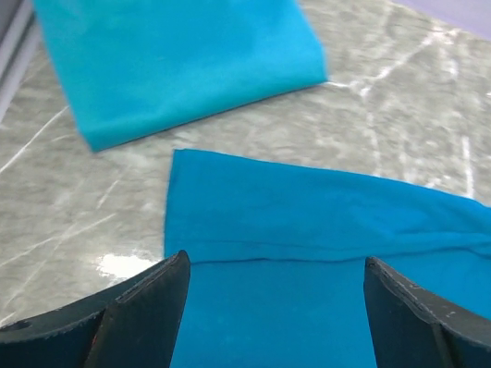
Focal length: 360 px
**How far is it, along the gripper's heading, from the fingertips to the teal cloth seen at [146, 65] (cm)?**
22.5 cm forward.

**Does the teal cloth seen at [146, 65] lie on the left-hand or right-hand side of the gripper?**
Left.

